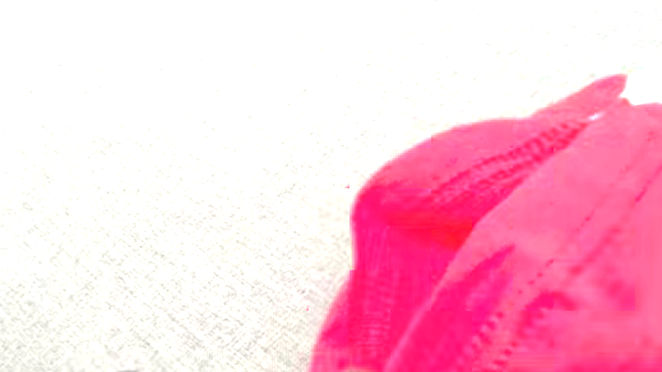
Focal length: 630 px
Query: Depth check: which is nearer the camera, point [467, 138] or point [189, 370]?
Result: point [467, 138]
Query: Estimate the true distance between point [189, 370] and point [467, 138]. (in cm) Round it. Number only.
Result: 10
